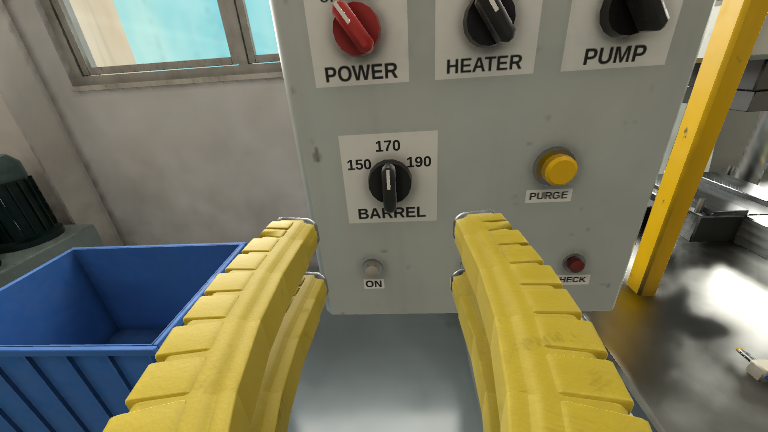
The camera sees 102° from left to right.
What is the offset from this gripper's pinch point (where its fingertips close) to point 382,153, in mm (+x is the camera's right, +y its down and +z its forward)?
(-2, -67, 84)

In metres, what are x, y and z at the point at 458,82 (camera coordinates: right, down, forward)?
(0.049, -0.088, 0.207)

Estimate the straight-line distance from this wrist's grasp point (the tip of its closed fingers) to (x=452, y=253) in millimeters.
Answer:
133

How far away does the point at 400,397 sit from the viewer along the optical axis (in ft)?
4.097

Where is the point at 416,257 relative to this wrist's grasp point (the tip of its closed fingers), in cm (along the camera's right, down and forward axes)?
(2.7, 1.5, 12.3)

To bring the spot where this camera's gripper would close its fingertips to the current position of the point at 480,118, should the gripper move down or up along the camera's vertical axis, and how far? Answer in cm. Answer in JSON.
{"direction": "up", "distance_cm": 8.9}

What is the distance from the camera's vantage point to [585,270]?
266 mm

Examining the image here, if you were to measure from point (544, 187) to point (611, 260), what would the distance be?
9.4 centimetres

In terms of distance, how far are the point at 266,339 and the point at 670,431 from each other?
1.113ft

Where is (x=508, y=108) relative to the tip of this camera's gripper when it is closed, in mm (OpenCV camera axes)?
(83, -94, 67)

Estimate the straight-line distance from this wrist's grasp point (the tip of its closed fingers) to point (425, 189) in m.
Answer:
0.108

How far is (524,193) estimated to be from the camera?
239 millimetres

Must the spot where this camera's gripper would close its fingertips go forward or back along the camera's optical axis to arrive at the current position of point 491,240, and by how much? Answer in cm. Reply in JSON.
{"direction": "back", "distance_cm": 3.2}

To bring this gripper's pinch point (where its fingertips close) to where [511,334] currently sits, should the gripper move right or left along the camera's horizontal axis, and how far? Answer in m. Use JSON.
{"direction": "right", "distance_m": 0.030}

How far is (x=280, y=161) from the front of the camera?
5.916ft

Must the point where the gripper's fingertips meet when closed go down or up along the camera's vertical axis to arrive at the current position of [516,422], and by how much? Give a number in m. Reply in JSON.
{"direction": "down", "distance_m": 0.017}

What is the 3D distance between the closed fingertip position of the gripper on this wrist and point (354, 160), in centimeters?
11.0

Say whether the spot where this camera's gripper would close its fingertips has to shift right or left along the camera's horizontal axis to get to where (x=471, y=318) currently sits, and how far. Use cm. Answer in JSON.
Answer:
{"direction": "right", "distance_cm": 3.3}

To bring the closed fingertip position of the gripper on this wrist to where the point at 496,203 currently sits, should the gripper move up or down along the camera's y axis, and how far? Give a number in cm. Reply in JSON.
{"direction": "up", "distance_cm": 3.1}

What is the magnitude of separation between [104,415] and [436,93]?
104.9cm
